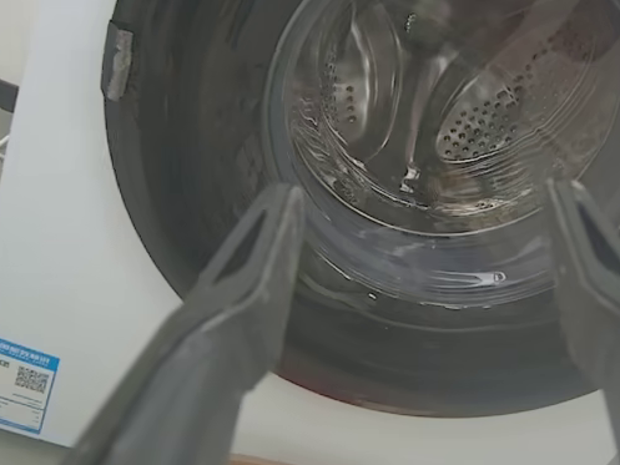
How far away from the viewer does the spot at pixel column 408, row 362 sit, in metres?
0.522 metres.
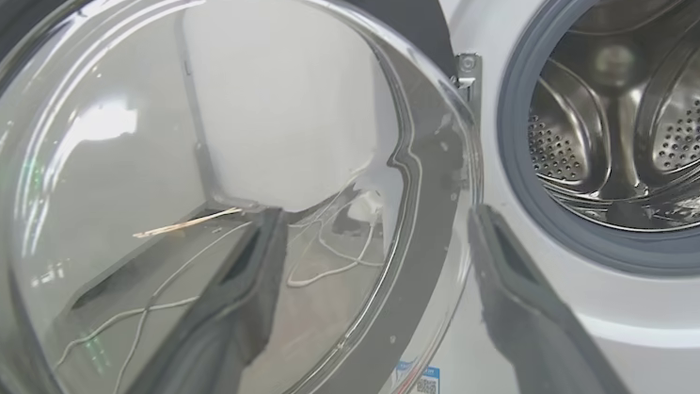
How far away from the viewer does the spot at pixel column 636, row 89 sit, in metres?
0.739 metres.
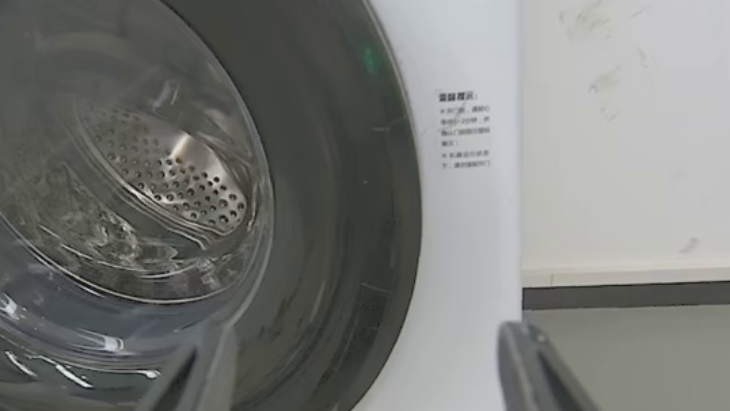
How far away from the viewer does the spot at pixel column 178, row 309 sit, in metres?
0.552 metres.
